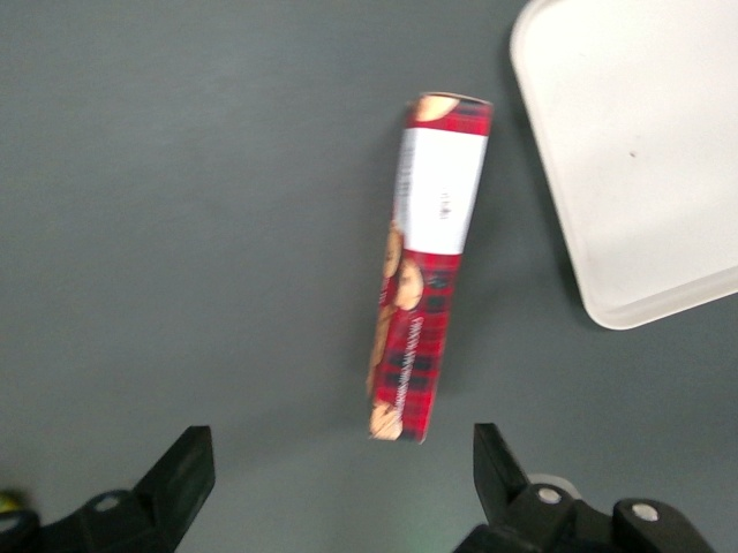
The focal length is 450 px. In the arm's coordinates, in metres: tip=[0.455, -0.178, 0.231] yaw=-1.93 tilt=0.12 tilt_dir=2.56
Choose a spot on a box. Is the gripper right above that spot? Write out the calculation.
Box: pixel (426, 265)
Going straight down, the gripper lands at: (362, 274)
Error right in the image ≈ 0.043 m
Error up in the image ≈ 0.028 m
Image right, in the arm's axes = (cos(yaw), sin(yaw)) = (cos(-1.93), sin(-1.93)) = (-0.352, -0.936)
Image up, in the arm's axes = (-sin(yaw), cos(yaw)) = (0.936, -0.352)
Move = error right × image right + error up × image up = 0.043 × (-0.352, -0.936) + 0.028 × (0.936, -0.352) = (0.011, -0.050) m
Target = tip + move = (0.455, -0.178) + (0.011, -0.050) = (0.466, -0.228) m
Length of the move = √(0.011² + (-0.050)²) = 0.051 m
Lined up (within 0.02 m)? 0.051 ≥ 0.02, so no
